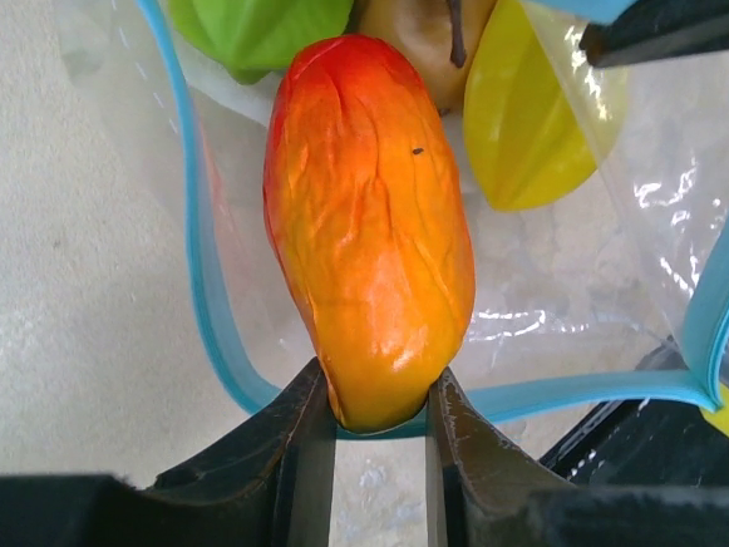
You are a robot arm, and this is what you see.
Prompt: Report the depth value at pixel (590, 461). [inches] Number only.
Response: 10.8

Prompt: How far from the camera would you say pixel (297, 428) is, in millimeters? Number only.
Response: 93

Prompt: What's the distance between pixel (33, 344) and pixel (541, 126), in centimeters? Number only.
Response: 19.6

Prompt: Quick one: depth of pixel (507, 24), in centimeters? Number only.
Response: 18.2

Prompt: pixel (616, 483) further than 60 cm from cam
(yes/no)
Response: no

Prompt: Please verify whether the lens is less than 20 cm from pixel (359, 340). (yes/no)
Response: yes

